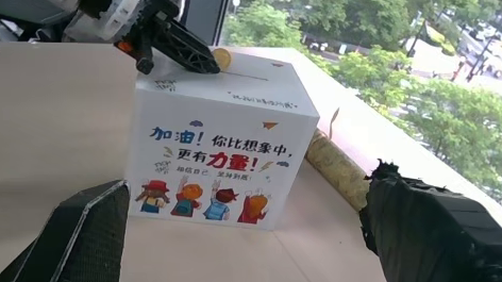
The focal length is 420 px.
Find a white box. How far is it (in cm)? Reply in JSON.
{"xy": [219, 141], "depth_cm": 39.6}
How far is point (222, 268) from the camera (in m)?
0.40
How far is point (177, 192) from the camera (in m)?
0.42
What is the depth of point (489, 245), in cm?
6.6
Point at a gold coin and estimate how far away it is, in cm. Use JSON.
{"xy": [221, 55], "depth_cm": 43.2}
